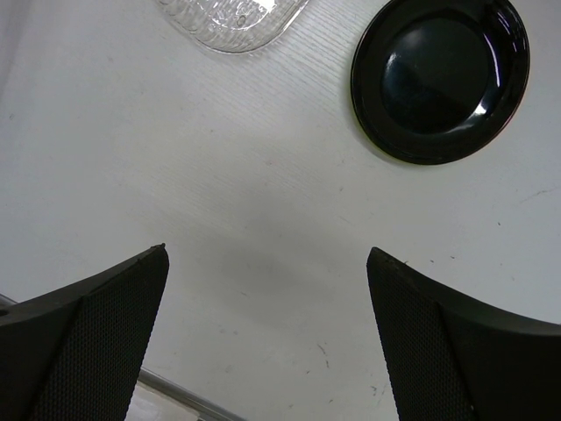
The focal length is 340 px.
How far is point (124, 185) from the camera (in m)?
0.360
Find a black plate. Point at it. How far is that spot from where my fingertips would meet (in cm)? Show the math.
Where the fingertips would meet: at (266, 254), depth ≈ 14.9 cm
Black plate: at (441, 66), depth ≈ 29.8 cm
Forward = object depth - fingertip depth = 29.8 - 14.9 = 14.9 cm
Right of the fingertips ≈ 14.7 cm
Down from the fingertips ≈ -14.8 cm
Distance = sqrt(forward^2 + right^2 + down^2) = sqrt(14.9^2 + 14.7^2 + (-14.8)^2) = 25.6 cm
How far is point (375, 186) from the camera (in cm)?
35.0
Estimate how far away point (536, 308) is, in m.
0.379
